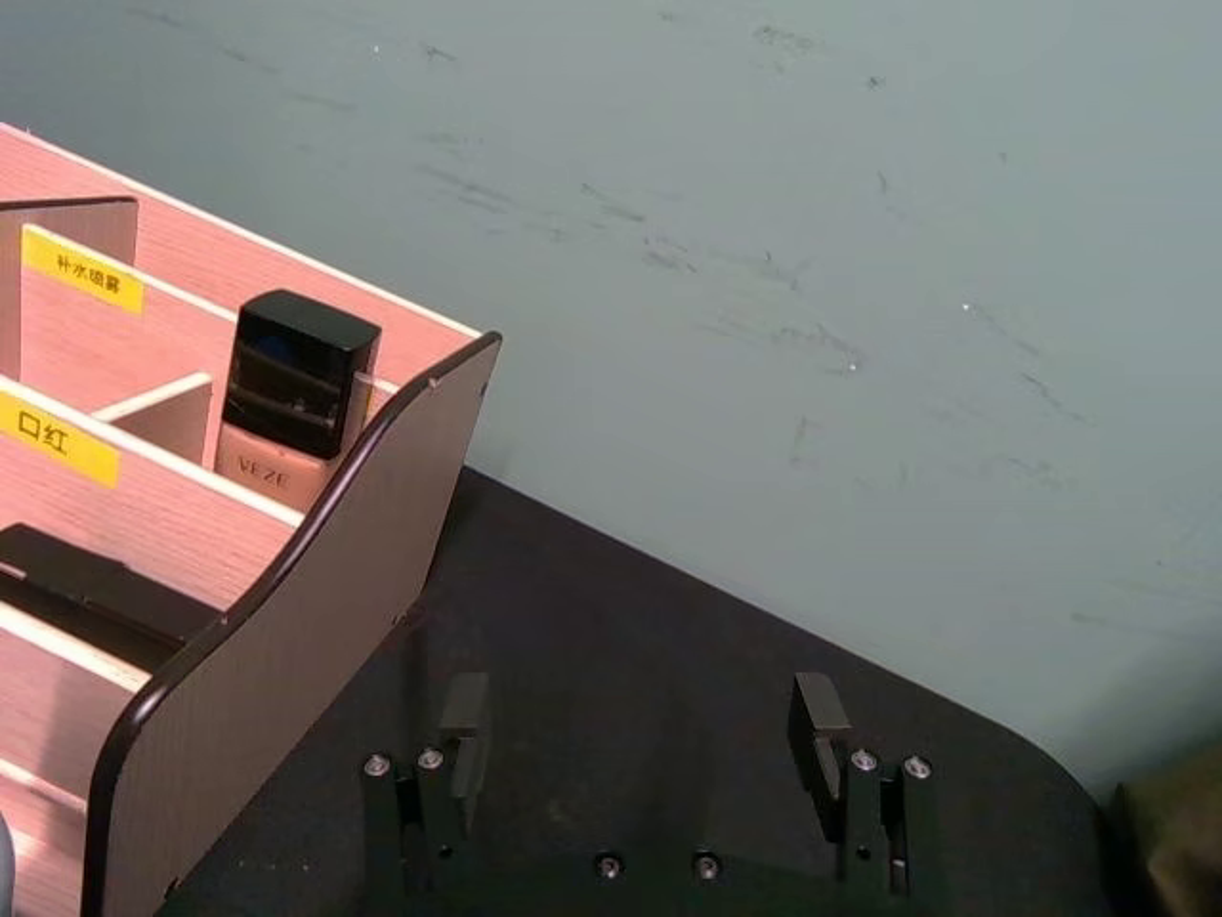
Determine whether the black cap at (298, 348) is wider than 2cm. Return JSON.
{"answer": true}
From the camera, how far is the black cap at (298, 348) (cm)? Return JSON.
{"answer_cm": 22.3}
